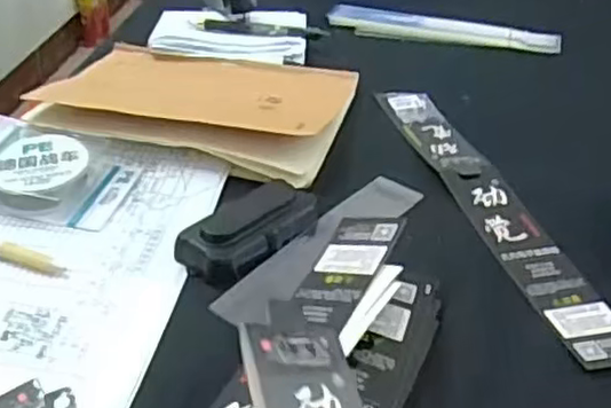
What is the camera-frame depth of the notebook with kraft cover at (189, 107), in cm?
66.9
